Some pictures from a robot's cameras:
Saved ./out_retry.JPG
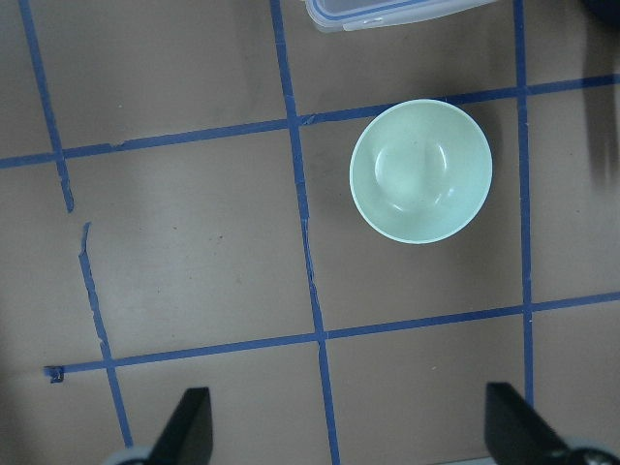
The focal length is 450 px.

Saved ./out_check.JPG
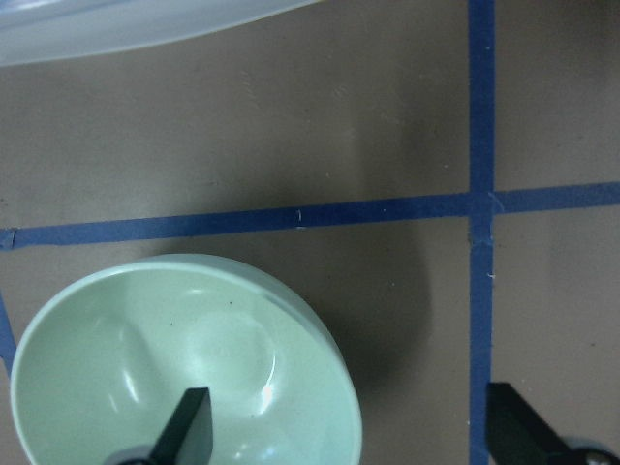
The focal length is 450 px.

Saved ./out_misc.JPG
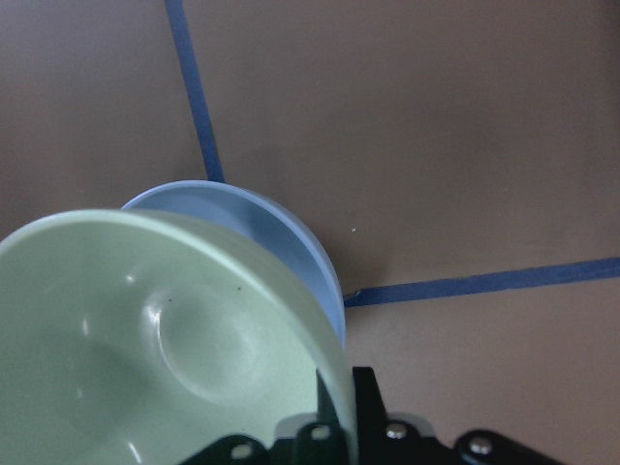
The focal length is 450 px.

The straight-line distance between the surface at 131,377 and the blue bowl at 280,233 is 10.2 centimeters.
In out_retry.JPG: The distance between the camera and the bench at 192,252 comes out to 49.7 centimeters.
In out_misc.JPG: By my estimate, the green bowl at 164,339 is 19.0 centimeters from the camera.
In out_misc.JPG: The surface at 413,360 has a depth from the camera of 25.6 centimeters.
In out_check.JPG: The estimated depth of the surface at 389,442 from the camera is 23.2 centimeters.
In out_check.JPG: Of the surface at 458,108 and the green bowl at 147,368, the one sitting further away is the green bowl at 147,368.
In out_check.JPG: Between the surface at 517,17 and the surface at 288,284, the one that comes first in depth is the surface at 517,17.
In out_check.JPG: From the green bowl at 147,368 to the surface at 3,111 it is 13.6 centimeters.
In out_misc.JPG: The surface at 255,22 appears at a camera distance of 24.0 centimeters.
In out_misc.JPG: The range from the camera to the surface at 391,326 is 25.5 centimeters.
